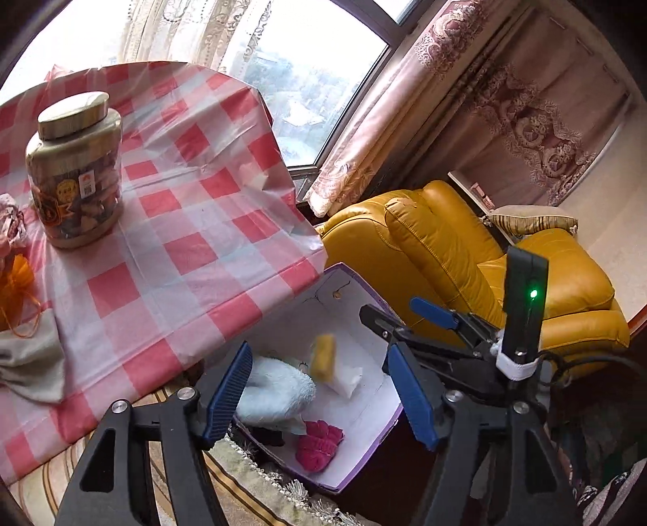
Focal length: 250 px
From the viewpoint, pixel (457, 183) is farther than pixel (225, 123) by approximately 81.9 centimeters.
Looking at pixel (361, 98) and pixel (333, 427), what sits nearer the lens is pixel (333, 427).
Measured point to point, pixel (445, 153) and pixel (225, 123) are 155.2 centimeters apart.
The nearer to the camera, of pixel (203, 285) and pixel (363, 230), is pixel (203, 285).
Pixel (445, 153) is at a depth of 136.9 centimeters.
